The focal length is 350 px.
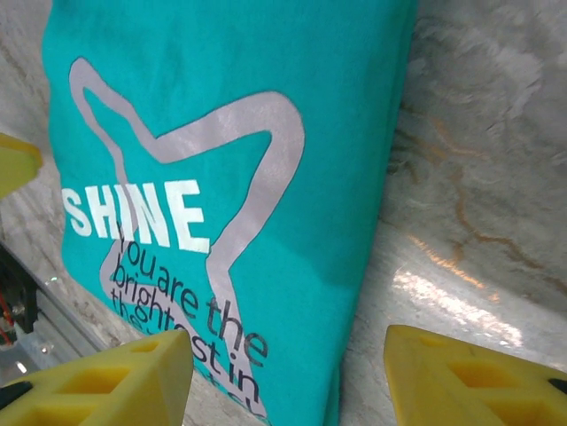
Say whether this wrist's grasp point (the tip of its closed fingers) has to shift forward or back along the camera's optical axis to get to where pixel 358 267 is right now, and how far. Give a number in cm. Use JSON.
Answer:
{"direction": "forward", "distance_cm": 2.8}

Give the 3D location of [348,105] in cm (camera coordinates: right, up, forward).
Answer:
(1.9, 3.3, 10.4)

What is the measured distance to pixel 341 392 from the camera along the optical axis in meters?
0.15

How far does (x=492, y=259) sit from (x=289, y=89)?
0.278 ft

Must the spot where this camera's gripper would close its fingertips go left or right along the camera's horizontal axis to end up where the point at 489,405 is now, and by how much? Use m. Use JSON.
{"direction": "right", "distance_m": 0.034}

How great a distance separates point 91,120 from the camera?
17.7 centimetres

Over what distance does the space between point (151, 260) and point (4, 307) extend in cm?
34.4

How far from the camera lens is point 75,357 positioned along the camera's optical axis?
330mm

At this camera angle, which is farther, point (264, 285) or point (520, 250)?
point (264, 285)

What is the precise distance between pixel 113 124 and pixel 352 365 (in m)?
0.16

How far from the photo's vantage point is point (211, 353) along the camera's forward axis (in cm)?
15.5

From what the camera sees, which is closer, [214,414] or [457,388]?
[457,388]

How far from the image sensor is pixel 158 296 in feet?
0.57

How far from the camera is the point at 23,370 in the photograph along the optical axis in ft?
1.42

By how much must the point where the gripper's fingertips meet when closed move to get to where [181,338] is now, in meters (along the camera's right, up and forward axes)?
(-0.027, 0.004, -0.007)

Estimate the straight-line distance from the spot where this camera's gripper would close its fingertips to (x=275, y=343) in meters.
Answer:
0.04

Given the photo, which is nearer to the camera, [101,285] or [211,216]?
[211,216]

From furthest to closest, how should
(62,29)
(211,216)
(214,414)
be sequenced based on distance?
(214,414) > (62,29) > (211,216)

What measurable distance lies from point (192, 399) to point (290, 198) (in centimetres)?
17.6

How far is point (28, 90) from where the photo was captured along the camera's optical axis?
26.7 cm

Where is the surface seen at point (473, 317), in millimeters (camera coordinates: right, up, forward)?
(64, -35, 116)

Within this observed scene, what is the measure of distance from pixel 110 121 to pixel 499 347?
19.0cm

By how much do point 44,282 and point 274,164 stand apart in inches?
12.74

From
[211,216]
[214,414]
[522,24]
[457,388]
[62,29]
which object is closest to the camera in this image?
[457,388]

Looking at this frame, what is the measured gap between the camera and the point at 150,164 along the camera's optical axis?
0.530 ft

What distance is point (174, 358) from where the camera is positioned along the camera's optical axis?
8.1 centimetres

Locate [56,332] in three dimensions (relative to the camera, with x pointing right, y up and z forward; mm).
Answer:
(-229, -119, 344)
